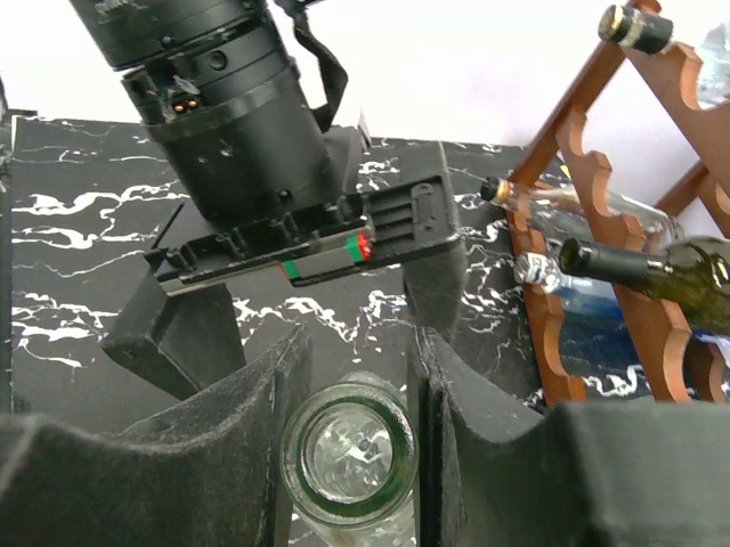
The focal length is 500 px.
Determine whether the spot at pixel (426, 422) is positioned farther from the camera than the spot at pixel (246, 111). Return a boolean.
False
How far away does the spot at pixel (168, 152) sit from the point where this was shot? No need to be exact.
Roughly 0.17m.
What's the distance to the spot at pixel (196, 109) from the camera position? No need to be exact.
I'd say 0.16m.
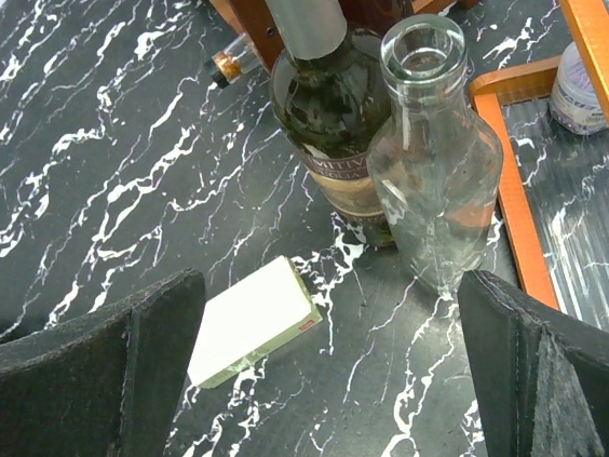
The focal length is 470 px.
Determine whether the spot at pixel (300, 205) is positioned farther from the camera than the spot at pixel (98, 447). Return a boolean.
True
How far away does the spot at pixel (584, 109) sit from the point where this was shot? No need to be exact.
Roughly 0.33m.
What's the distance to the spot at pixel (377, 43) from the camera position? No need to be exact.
I'd say 0.23m.
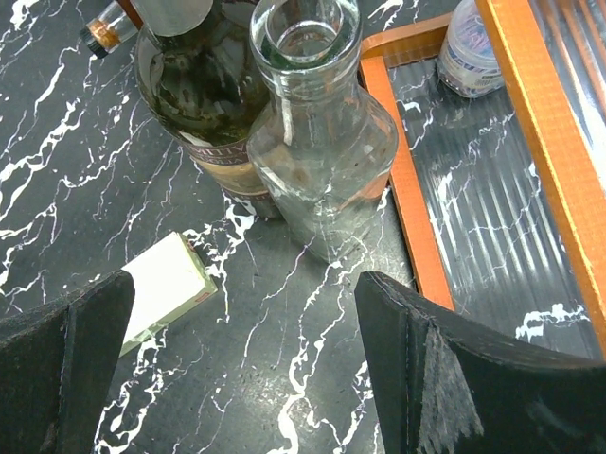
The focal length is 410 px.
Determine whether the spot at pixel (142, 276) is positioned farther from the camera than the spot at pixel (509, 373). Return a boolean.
True
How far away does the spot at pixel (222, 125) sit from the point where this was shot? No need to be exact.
Roughly 0.19m.
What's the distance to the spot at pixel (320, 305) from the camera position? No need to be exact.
I'd say 0.34m.
